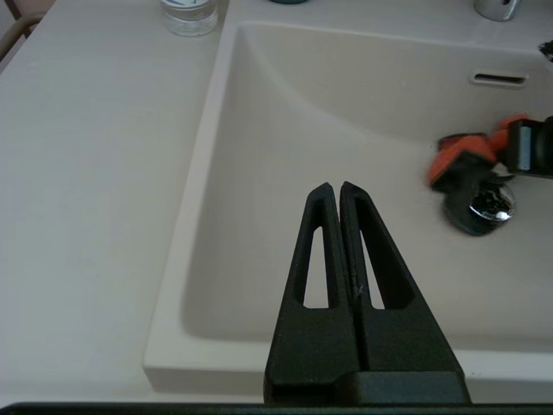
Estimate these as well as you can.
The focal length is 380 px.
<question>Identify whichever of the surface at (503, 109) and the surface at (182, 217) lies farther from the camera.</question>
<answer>The surface at (503, 109).</answer>
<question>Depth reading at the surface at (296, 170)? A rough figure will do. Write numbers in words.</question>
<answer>Forty-one centimetres.</answer>
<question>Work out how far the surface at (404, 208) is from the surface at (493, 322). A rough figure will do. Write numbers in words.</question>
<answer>Fifteen centimetres.</answer>
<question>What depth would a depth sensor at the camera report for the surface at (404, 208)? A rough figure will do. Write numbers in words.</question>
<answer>Forty-one centimetres.</answer>
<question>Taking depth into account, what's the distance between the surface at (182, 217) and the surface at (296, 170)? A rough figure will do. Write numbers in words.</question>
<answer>Nineteen centimetres.</answer>
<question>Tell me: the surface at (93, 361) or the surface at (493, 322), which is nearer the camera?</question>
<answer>The surface at (93, 361).</answer>
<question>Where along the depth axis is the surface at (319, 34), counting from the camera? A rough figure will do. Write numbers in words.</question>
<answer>Thirty-nine centimetres.</answer>
